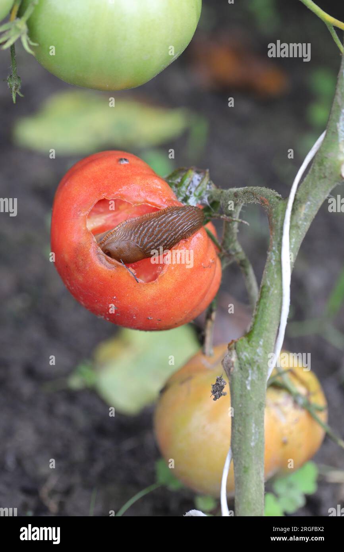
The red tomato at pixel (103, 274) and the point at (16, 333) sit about 200 millimeters from each other.
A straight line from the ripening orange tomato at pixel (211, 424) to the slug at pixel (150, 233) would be 111 millimeters long.
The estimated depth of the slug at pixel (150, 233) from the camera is 333 millimeters.
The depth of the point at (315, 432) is 428 millimeters.
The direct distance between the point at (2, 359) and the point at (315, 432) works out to 181 millimeters.
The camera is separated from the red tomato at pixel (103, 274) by 338 millimeters.
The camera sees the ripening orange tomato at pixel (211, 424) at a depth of 403 millimeters.
